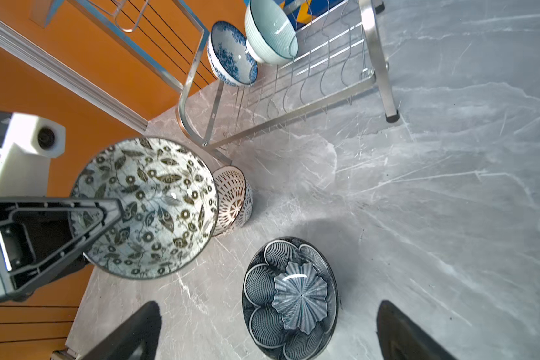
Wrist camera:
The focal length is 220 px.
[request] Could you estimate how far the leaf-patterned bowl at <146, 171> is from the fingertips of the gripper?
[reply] 18.5 centimetres away.
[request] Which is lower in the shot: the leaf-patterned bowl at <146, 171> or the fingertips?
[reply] The fingertips are lower in the shot.
